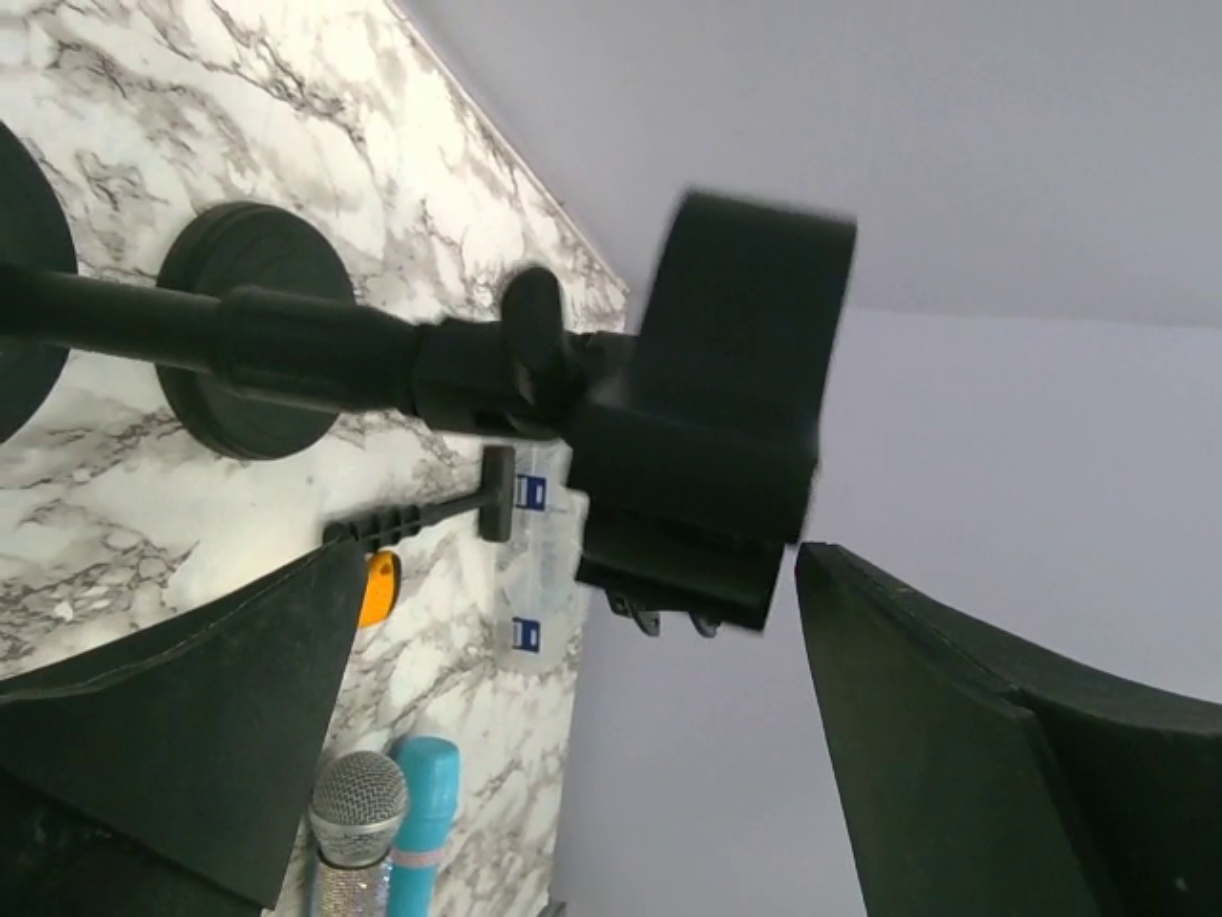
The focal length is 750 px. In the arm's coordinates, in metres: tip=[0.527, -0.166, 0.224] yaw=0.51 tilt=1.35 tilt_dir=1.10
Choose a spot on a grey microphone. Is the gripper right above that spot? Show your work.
Grey microphone: pixel (358, 803)
Where the gripper would land: left of the image
Error right in the image: about 0.136 m
Error up in the image: about -0.215 m
Image right, in the arm's axes = (cos(yaw), sin(yaw)) = (cos(0.51), sin(0.51)) = (0.873, 0.488)
Image up, in the arm's axes = (-sin(yaw), cos(yaw)) = (-0.488, 0.873)
Move = error right * image right + error up * image up = 0.136 * (0.873, 0.488) + (-0.215) * (-0.488, 0.873) = (0.224, -0.121) m
New position = tip + move = (0.527, -0.166) + (0.224, -0.121) = (0.751, -0.287) m
Length of the move = sqrt(0.224^2 + (-0.121)^2) = 0.255 m
Lined up (within 0.02 m)? 0.255 >= 0.02, so no
